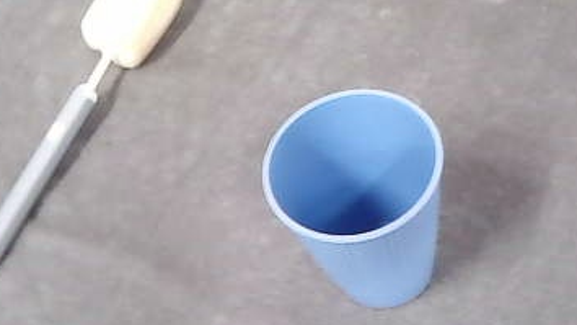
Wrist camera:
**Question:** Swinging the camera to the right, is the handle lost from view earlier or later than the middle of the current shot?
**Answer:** earlier

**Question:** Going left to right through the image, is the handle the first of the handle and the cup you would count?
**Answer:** yes

